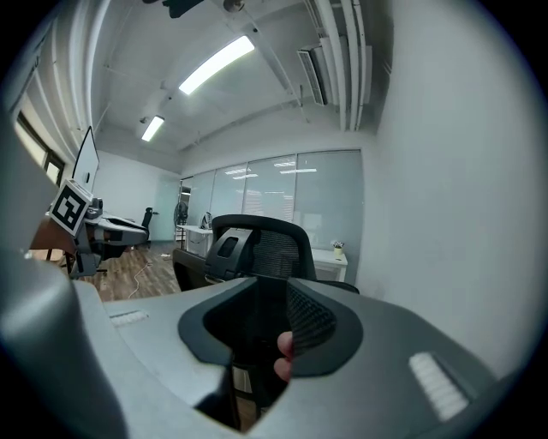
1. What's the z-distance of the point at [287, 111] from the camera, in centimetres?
224.8 centimetres, roughly.
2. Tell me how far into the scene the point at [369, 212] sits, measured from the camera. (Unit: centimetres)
Close to 156.6 centimetres.
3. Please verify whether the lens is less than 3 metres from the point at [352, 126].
Yep
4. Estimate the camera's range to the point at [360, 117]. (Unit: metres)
1.383 metres or so.
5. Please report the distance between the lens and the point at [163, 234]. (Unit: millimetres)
The camera is 3418 millimetres from the point at [163, 234].
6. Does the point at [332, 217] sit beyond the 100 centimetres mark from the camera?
Yep
